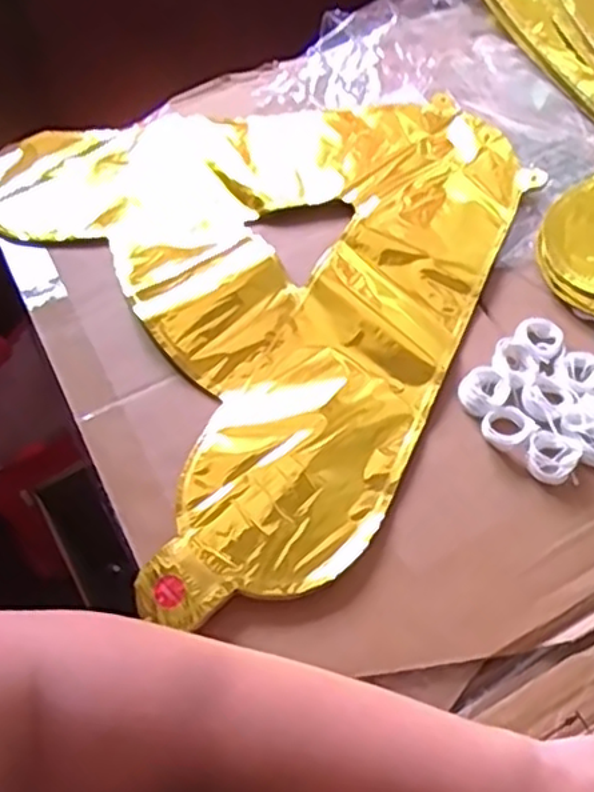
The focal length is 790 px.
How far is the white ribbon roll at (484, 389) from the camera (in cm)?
44.7
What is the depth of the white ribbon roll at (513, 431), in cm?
43.3
